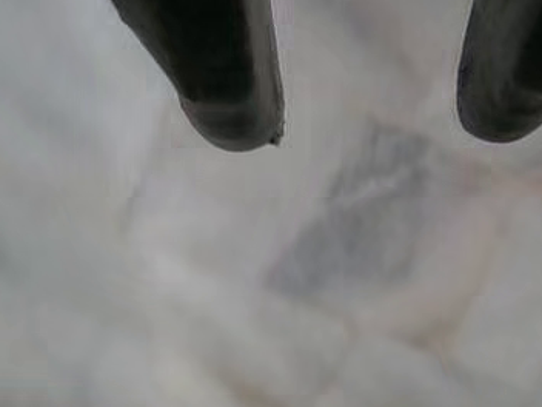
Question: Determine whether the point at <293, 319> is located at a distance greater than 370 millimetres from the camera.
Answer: Yes

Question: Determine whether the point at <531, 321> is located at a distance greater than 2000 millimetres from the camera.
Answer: No

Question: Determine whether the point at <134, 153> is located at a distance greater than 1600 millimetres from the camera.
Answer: No

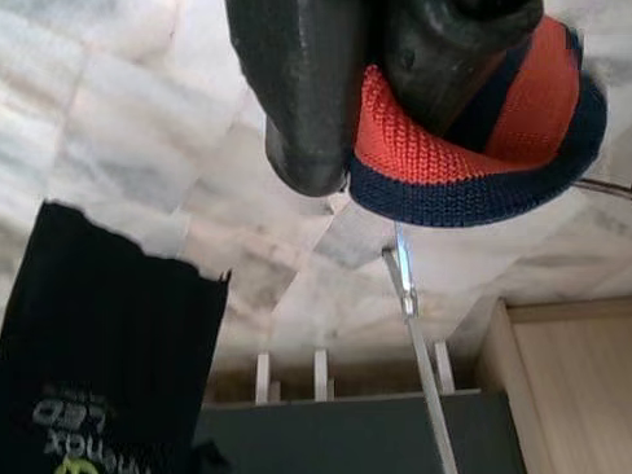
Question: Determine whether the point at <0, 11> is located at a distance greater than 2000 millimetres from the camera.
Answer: No

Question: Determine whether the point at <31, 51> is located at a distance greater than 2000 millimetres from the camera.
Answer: No

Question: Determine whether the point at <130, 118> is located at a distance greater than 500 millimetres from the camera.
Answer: Yes

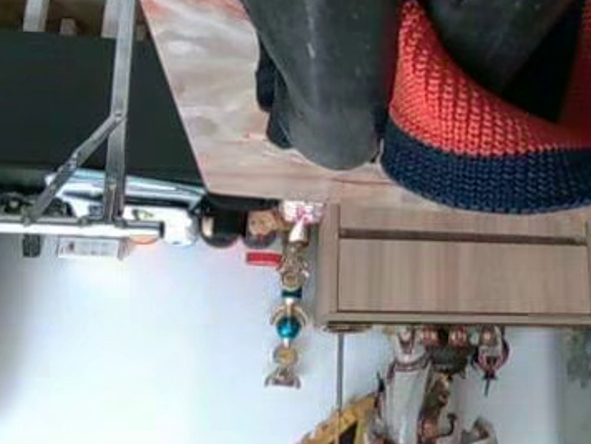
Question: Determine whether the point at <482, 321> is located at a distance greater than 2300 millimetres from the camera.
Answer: No

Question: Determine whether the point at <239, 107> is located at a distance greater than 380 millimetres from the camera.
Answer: Yes

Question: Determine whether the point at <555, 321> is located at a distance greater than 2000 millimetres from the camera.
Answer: No

